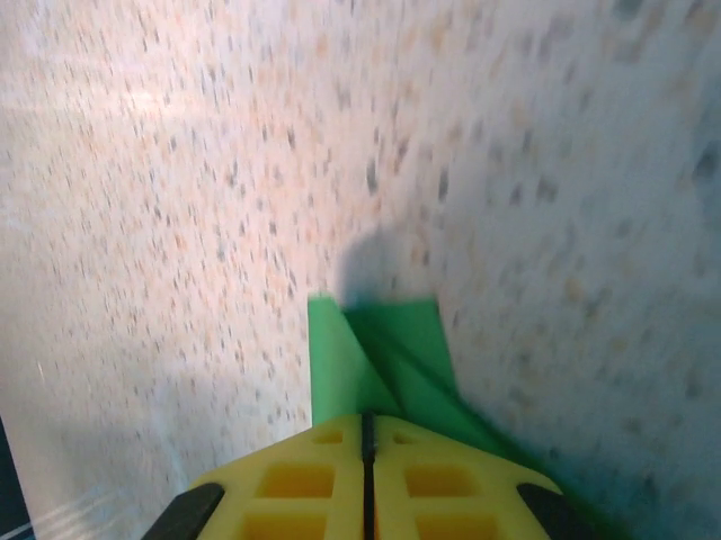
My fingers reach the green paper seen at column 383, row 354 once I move 0.1 in to the right, 0.7 in up and 0.2 in forward.
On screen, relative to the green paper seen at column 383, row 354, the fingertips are lower.
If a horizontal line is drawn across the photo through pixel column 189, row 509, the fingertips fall above it.
